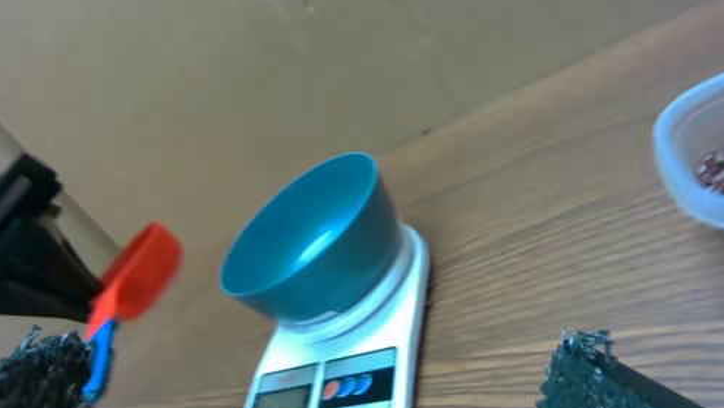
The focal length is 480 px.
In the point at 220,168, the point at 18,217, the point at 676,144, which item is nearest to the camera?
the point at 18,217

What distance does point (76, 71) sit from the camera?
2.419 feet

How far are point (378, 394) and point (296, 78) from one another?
457mm

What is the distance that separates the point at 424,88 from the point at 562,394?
55.5cm

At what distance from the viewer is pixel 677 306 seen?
27.3 cm

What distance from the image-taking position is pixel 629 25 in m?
0.52

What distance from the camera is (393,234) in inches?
15.21

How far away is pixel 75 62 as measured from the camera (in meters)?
0.73

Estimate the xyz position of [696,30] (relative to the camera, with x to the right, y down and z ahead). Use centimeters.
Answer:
(30.9, -16.2, 46.1)

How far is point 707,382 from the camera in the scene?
0.782 ft

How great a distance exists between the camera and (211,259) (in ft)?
2.54

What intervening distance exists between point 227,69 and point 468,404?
1.808 ft

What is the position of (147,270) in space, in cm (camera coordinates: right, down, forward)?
(-11.7, 3.6, 25.2)

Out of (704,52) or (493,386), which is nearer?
(493,386)

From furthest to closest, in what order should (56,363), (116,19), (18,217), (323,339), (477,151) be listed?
(116,19) → (477,151) → (323,339) → (18,217) → (56,363)

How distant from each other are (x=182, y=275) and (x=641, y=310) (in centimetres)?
70.4

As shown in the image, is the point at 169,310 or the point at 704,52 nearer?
the point at 704,52

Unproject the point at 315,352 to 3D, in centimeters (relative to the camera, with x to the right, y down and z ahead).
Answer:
(-3.8, 11.9, 38.6)

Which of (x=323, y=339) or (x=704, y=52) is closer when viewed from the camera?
(x=323, y=339)

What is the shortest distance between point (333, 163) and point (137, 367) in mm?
415

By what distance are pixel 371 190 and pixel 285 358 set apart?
0.17 meters

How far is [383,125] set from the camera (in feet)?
2.17

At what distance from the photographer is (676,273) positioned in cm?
28.8
